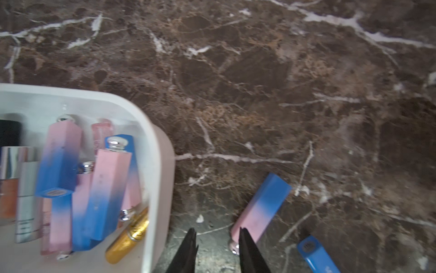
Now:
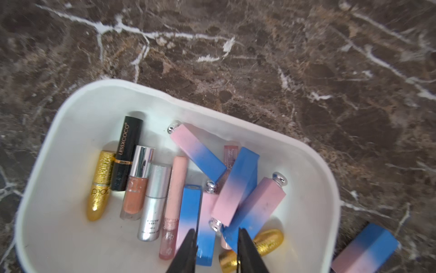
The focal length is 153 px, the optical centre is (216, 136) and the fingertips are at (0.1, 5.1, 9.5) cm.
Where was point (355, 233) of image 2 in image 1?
[256, 188]
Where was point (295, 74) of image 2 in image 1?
[168, 34]
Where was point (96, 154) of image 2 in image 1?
out of view
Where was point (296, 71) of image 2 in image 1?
[168, 31]
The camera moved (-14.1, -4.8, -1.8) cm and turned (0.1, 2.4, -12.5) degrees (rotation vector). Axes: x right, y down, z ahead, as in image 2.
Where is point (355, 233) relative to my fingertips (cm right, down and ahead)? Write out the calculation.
In image 1: (256, 188)
Lens distortion: small
Without the rotation = (256, 188) rotated by (-0.1, -2.4, 12.5) degrees = (237, 195)
Disparity in x = 237 - 355 = -118 px
Pixels from centre = 237 - 216 = 21 px
Depth = (focal length * move right - pixels from centre * move ahead) / disparity = (153 * (-14.1) - 21 * (-1.8)) / (-118) = (-2157.3 - (-37.8)) / (-118) = -2119.5 / (-118) = 18.0 cm
Right of the camera ~ 16.5 cm
Down from the camera ~ 10.6 cm
Offset = (right, down, depth) - fingertips = (16.5, 10.6, 18.0) - (0.1, 5.1, 9.5) = (16.4, 5.5, 8.5) cm
Would the fingertips close on that exact spot? no
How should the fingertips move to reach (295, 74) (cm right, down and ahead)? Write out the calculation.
In image 1: (168, 34)
Lens distortion: small
Without the rotation = (168, 34) rotated by (-0.1, -2.4, 12.5) degrees = (185, 25)
Disparity in x = 185 - 295 = -110 px
Pixels from centre = 185 - 216 = -31 px
Depth = (focal length * move right - pixels from centre * move ahead) / disparity = (153 * (-14.1) - (-31) * (-1.8)) / (-110) = (-2157.3 - 55.8) / (-110) = -2213.1 / (-110) = 20.1 cm
Right of the camera ~ 10.4 cm
Down from the camera ~ -7.7 cm
Offset = (right, down, depth) - fingertips = (10.4, -7.7, 20.1) - (0.1, 5.1, 9.5) = (10.3, -12.8, 10.6) cm
Would the fingertips close on that exact spot? no
